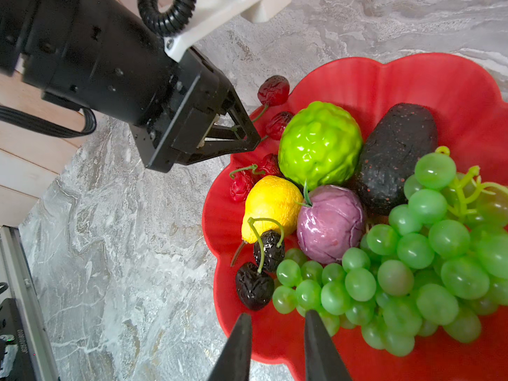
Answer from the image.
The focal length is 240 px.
The lime-green ball @ (x=320, y=143): lateral and vertical shift needed to align the TCP?
Answer: Right: 0.035 meters and up: 0.038 meters.
The purple fruit @ (x=329, y=231) within 0.2 meters of the fingers' ends? Return a boolean.
Answer: True
What lateral and vertical jog brings the TCP onto the line toward the dark avocado @ (x=404, y=137)?
Answer: Right: 0.093 meters and up: 0.044 meters.
Tell me how far the end effector's fingertips are from the yellow lemon @ (x=273, y=196).
Answer: Around 0.110 meters.
